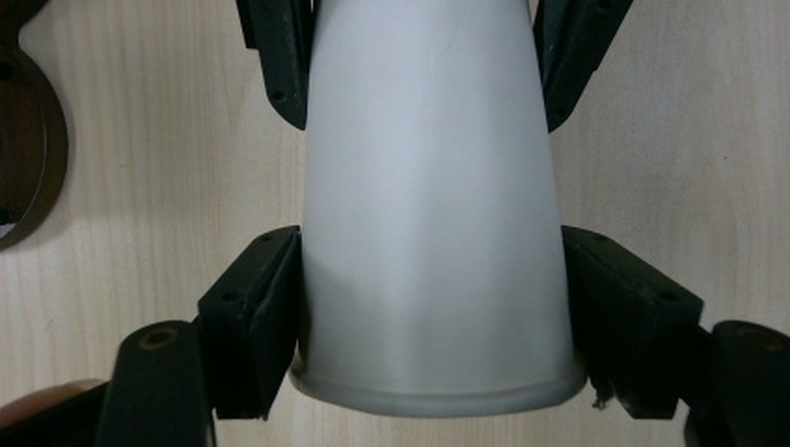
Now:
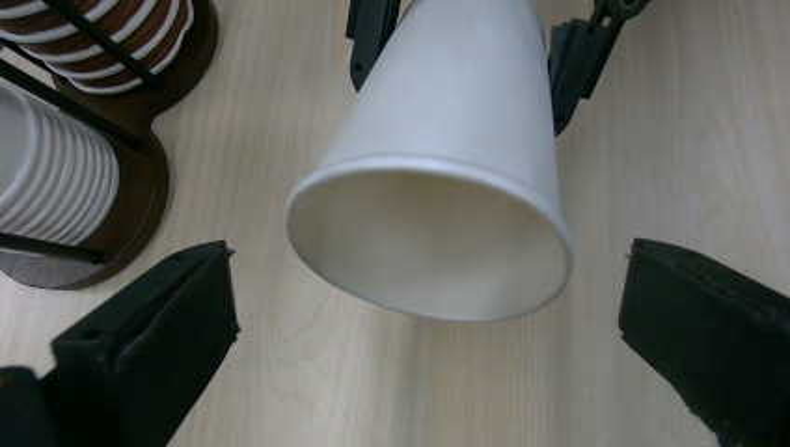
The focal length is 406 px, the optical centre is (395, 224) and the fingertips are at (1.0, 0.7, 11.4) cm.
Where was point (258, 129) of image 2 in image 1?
[156, 36]
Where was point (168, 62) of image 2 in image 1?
out of view
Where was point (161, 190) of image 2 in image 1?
[54, 127]
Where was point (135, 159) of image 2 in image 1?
[7, 91]
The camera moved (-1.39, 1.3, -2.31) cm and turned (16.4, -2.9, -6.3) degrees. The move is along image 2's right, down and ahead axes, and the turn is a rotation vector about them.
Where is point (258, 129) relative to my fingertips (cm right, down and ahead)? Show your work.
Match in image 1: (156, 36)
Lens distortion: small
With the camera's turn undone = (156, 36) rotated by (-16.4, 2.9, 6.3) degrees = (216, 146)
Disparity in x = 216 - 258 = -42 px
Pixels from centre = 216 - 395 = -179 px
Depth = (focal length * move right - pixels from centre * move ahead) / disparity = (406 * (-1.39) - (-179) * (-2.31)) / (-42) = (-564.34 - 413.49) / (-42) = -977.83 / (-42) = 23.3 cm
Right of the camera = (x - centre x) * depth / focal length = (258 - 395) * 23.3 / 406 = -7.9 cm
Down from the camera = (y - centre y) * depth / focal length = (129 - 224) * 23.3 / 406 = -5.5 cm
From the fingertips = (right, down, depth) - fingertips = (-7.9, -5.5, 23.3) - (1.0, 0.7, 11.4) = (-8.9, -6.2, 11.9) cm
Between the fingers? no
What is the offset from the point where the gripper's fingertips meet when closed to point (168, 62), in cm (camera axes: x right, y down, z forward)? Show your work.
Match in image 1: out of view, so can't triangulate
Depth by eye ≈ 22.6 cm
Right of the camera ≈ -12.8 cm
Down from the camera ≈ -9.1 cm
From the fingertips = (right, down, depth) - fingertips = (-12.8, -9.1, 22.6) - (1.0, 0.7, 11.4) = (-13.8, -9.8, 11.2) cm
Between the fingers? no
